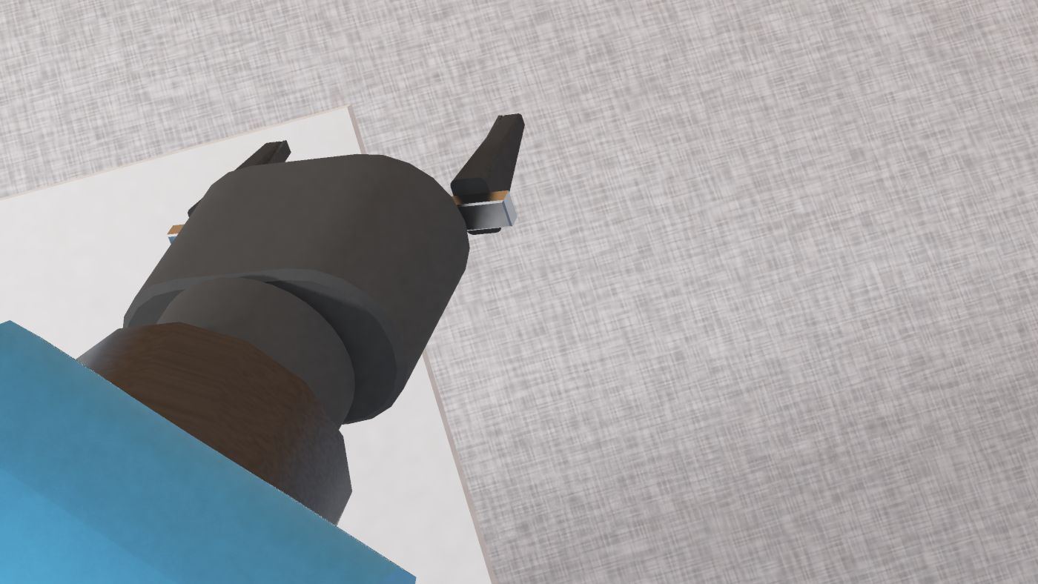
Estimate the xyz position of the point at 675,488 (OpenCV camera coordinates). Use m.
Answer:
(0.097, 0.123, 1.657)

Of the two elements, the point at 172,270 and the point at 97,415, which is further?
the point at 172,270

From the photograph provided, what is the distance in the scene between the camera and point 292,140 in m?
0.961

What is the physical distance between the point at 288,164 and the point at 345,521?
0.644 feet

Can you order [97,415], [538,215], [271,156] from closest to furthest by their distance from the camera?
[97,415], [271,156], [538,215]

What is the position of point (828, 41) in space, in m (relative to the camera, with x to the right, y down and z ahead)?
(0.207, -0.168, 1.775)

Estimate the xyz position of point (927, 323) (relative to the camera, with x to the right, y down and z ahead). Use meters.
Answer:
(0.261, 0.020, 1.697)

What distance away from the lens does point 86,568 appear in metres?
0.580

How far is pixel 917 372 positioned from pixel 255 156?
37.13 inches

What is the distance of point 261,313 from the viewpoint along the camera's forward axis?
68.3 centimetres

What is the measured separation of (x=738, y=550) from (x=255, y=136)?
0.750 meters

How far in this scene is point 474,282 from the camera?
5.615 ft

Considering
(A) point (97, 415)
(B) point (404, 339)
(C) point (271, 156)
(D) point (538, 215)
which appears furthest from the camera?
(D) point (538, 215)

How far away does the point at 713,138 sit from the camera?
1749 millimetres

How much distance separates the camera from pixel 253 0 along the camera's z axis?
1.792 metres

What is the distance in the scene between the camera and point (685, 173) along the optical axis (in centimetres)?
173.9

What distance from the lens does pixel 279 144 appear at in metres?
0.812

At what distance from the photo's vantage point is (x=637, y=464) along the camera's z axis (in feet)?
5.457

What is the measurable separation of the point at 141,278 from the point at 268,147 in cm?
14.6

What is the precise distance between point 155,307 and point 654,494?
96.8 cm

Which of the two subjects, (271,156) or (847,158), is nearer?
(271,156)

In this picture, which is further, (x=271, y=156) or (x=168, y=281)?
(x=271, y=156)

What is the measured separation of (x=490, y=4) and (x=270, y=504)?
3.956 feet
